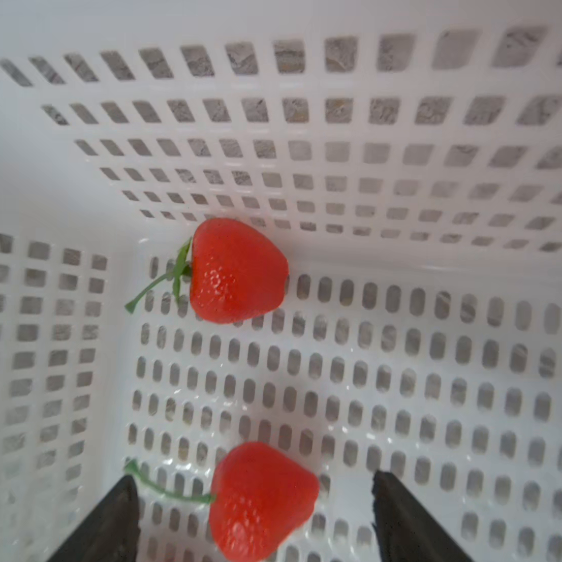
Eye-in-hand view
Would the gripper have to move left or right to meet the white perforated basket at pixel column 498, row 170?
Right.
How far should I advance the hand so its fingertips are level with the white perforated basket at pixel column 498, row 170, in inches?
1.2 inches.
